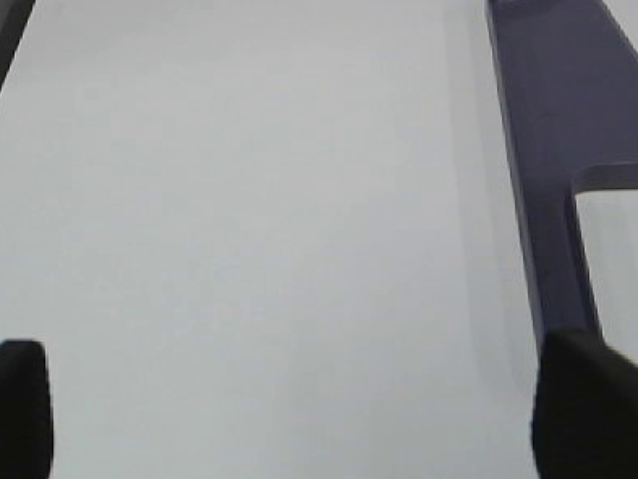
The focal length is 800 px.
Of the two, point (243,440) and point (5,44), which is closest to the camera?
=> Point (243,440).
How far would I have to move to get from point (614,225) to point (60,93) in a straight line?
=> ~14.9 in.
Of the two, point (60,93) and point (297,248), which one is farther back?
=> Point (60,93).
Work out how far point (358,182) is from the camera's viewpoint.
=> ~19.1 in.
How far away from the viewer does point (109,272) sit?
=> ~17.9 in.
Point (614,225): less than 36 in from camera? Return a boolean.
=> True
